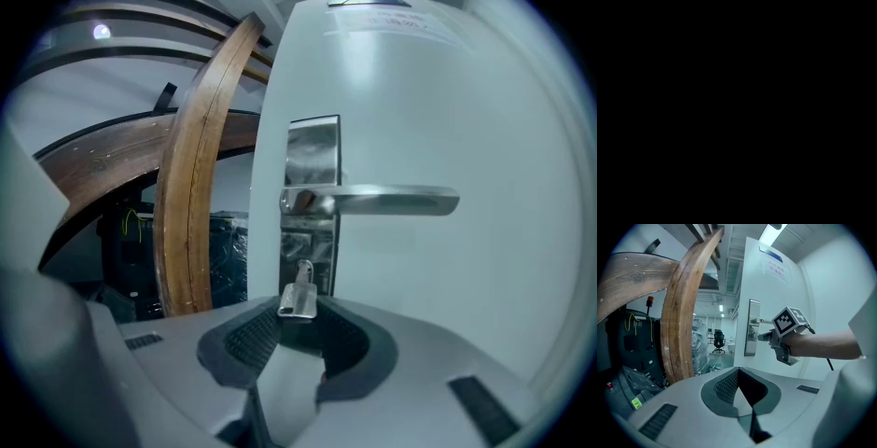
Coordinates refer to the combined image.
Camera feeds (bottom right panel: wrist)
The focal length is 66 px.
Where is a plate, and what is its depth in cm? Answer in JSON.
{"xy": [753, 327], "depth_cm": 35.8}
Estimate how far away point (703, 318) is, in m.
3.308
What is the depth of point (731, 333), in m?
3.463
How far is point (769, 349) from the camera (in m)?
0.408
